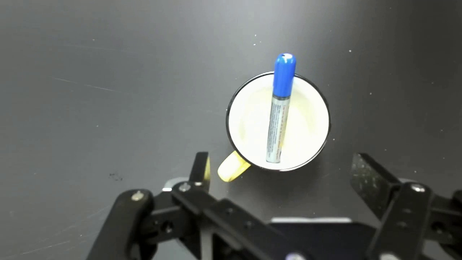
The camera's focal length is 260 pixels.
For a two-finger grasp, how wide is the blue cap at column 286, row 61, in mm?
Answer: 17 millimetres.
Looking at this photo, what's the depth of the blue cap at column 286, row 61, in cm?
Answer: 22.7 centimetres.
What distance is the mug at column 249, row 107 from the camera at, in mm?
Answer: 252 millimetres.
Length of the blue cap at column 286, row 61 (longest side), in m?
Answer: 0.038 metres.
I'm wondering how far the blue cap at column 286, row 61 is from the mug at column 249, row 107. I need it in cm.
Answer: 5.3 centimetres.
